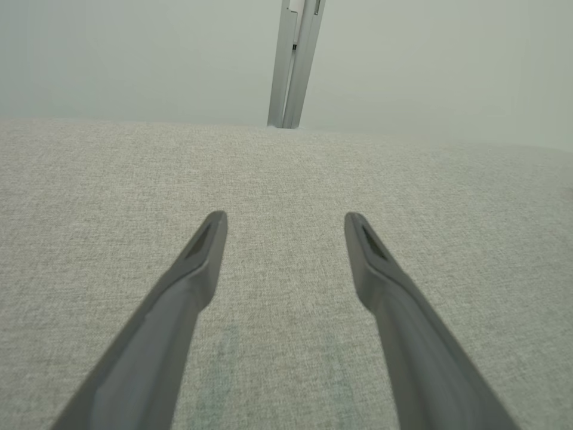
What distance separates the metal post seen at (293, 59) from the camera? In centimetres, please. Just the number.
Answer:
57.2
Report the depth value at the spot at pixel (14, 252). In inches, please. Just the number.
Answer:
6.0
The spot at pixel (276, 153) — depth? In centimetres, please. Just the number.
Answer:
28.7
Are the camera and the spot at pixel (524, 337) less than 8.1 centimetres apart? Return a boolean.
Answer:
False
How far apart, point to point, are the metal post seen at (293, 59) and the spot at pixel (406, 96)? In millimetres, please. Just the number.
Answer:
284
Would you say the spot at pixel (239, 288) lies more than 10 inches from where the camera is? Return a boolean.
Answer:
False
